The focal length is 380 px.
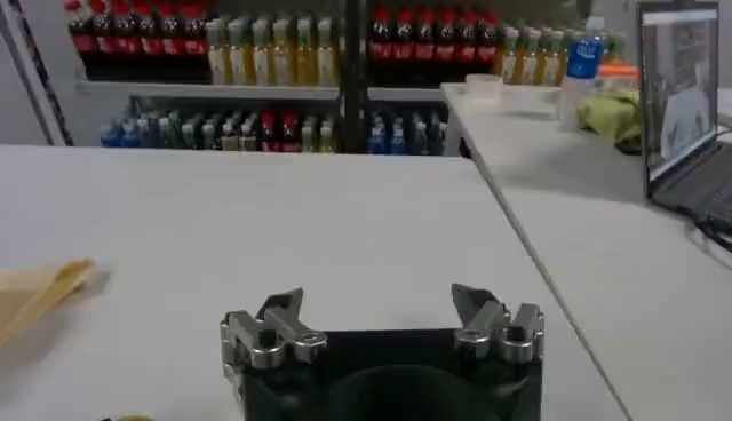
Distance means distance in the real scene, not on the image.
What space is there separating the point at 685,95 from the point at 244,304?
69.7 cm

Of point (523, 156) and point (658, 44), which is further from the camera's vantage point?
point (523, 156)

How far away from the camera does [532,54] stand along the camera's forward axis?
125.5cm

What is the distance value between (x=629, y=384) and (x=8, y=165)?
0.80m

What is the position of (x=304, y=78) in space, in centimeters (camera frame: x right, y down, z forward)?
(-22.4, -47.4, 128.5)

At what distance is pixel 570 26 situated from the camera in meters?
1.38

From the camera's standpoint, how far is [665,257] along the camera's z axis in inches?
16.10

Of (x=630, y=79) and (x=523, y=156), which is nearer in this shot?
(x=523, y=156)

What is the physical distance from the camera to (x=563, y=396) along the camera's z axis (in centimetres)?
26.4

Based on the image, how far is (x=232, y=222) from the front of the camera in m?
0.44

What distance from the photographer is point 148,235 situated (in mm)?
414

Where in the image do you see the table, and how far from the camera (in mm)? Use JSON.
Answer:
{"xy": [344, 230], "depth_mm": 433}

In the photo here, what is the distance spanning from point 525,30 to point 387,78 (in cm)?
48.4

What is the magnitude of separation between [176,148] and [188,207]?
1062 mm

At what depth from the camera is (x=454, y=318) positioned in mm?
324

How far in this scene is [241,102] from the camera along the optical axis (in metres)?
1.51

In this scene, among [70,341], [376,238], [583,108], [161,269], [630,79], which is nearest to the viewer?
[70,341]

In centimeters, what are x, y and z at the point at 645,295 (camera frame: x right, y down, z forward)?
(26.2, 7.4, 35.7)

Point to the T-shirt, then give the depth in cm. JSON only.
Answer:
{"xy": [40, 292], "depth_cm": 32.6}
